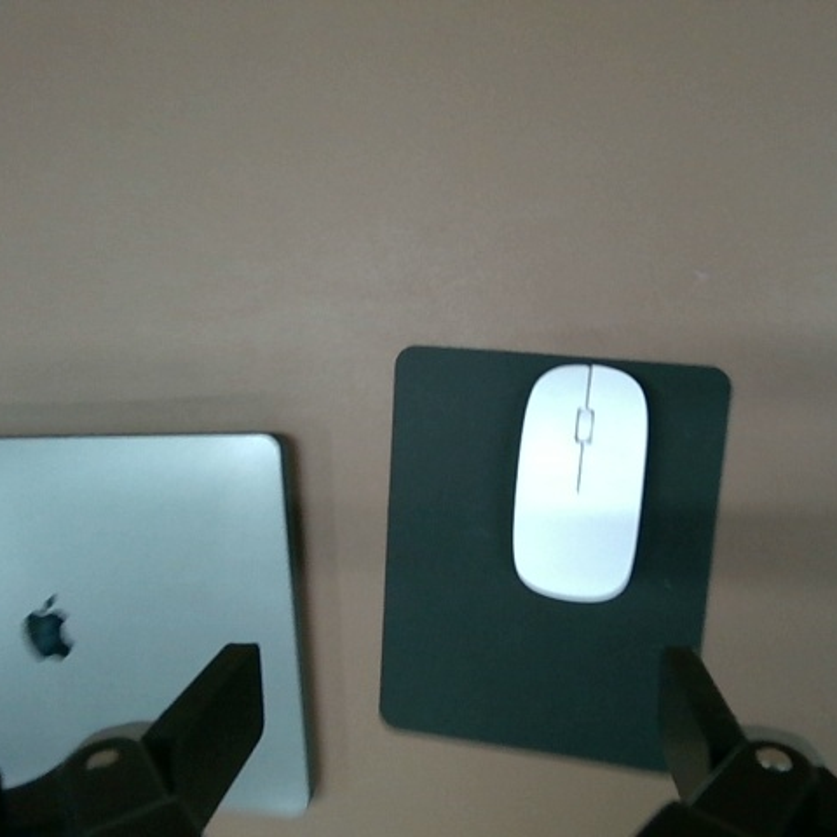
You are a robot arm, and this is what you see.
Question: If the photo were cut vertically halfway between the silver laptop and the mouse, would the mouse be on the right or left piece?
Answer: right

Question: Would pushing the mouse to the right, as seen from the camera, move it toward the silver laptop?
Answer: no

